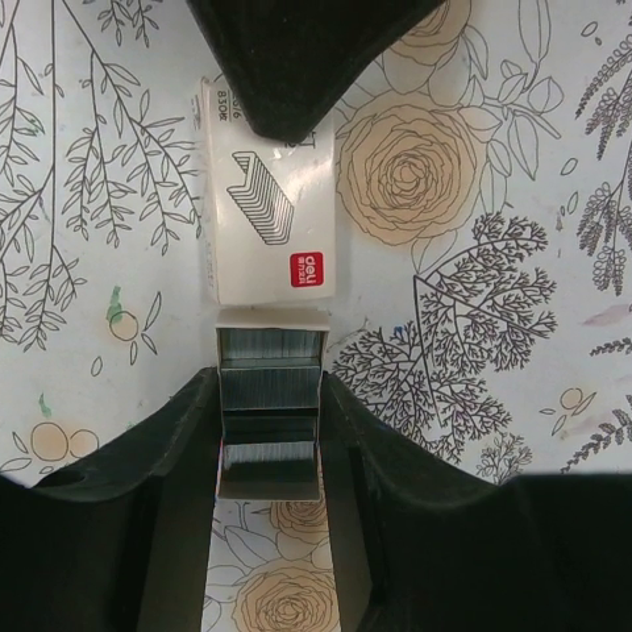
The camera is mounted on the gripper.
Relative to the camera, the small white staple box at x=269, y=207 sits at a depth of 12 centimeters.
